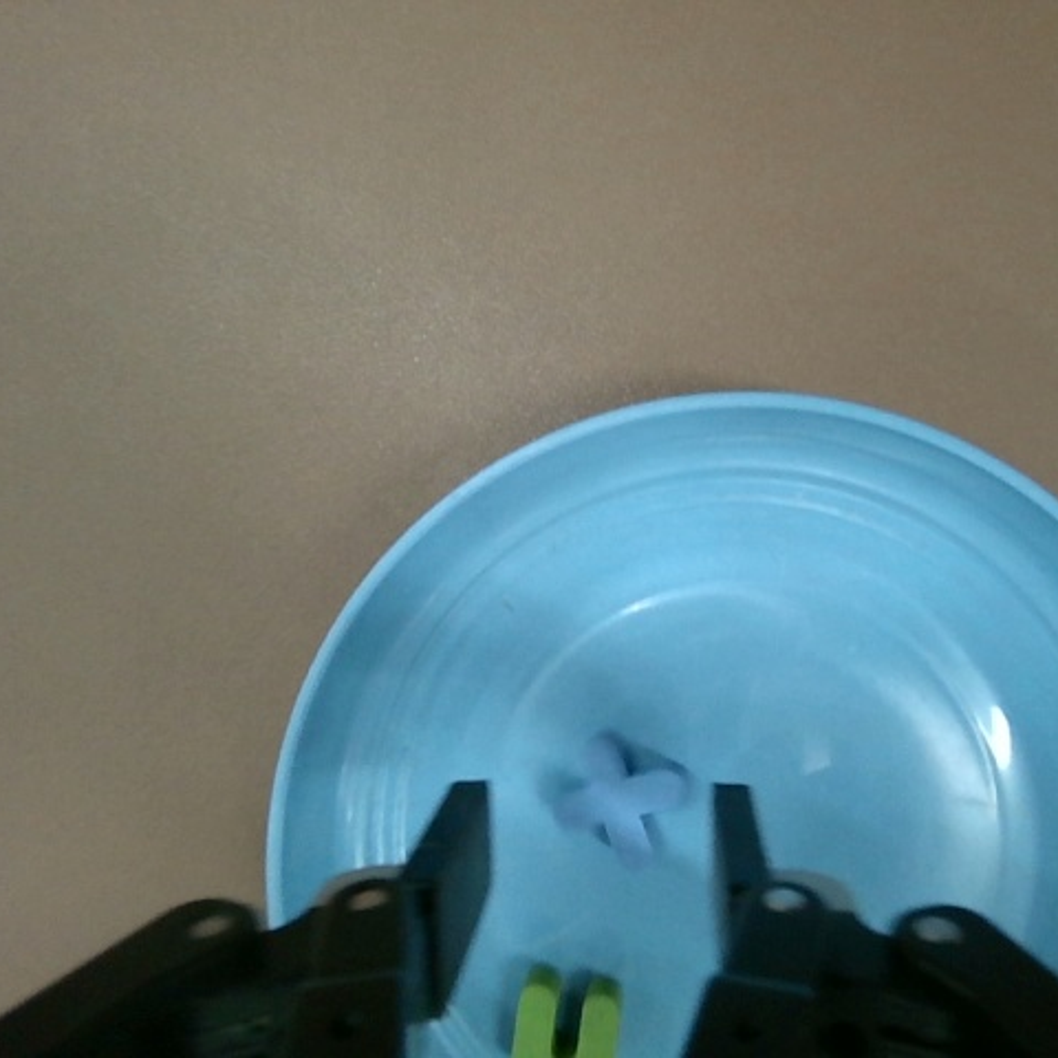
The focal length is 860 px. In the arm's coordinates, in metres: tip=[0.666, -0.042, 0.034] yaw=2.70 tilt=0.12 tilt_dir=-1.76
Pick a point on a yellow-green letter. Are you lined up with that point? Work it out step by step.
Yellow-green letter: at (534, 1023)
Spot straight below the gripper: (609, 815)
Offset right in the image ≈ -0.018 m
Offset up in the image ≈ -0.046 m
Image right, in the arm's axes = (cos(yaw), sin(yaw)) = (cos(2.70), sin(2.70)) = (-0.904, 0.427)
Image up, in the arm's axes = (-sin(yaw), cos(yaw)) = (-0.427, -0.904)
Move = offset right · image right + offset up · image up = -0.018 · (-0.904, 0.427) + (-0.046) · (-0.427, -0.904) = (0.036, 0.034) m
Target = tip + move = (0.666, -0.042) + (0.036, 0.034) = (0.702, -0.008) m
Distance to move = √(0.036² + 0.034²) = 0.050 m
Lined up (within 0.02 m)? 0.050 ≥ 0.02, so no
